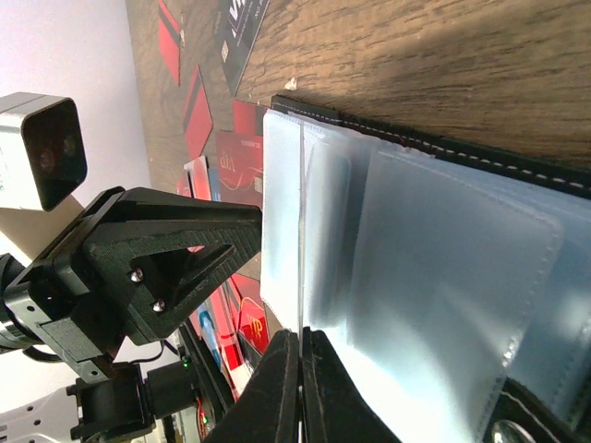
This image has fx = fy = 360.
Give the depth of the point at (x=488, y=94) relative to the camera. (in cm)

8.1

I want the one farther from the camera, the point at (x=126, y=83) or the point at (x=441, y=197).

point at (x=126, y=83)

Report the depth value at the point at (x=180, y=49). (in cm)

31.5

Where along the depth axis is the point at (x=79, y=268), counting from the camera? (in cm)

15.7

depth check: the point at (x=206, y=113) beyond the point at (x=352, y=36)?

yes

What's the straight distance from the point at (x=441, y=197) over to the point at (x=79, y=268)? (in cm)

15.1

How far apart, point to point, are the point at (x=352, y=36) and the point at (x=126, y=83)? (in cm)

64.7

